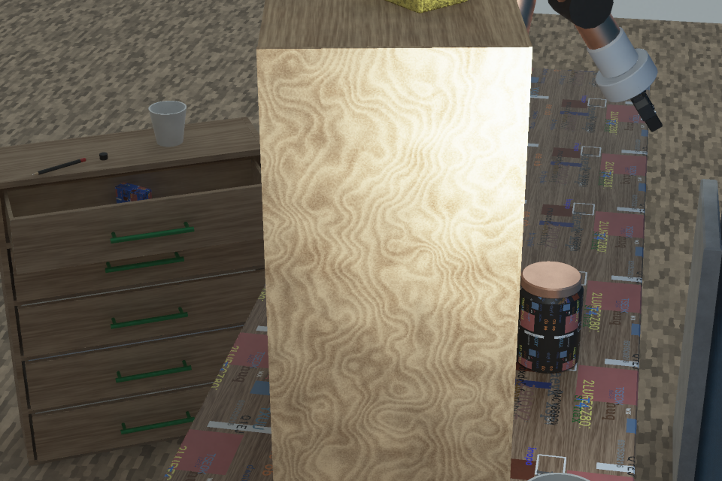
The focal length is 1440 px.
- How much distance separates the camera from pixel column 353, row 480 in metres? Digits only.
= 1.5
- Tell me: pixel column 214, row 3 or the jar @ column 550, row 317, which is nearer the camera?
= jar @ column 550, row 317
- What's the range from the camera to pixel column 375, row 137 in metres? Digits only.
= 1.3
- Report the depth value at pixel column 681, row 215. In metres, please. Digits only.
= 4.3
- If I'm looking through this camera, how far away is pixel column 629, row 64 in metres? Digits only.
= 2.0
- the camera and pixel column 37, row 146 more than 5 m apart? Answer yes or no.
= No
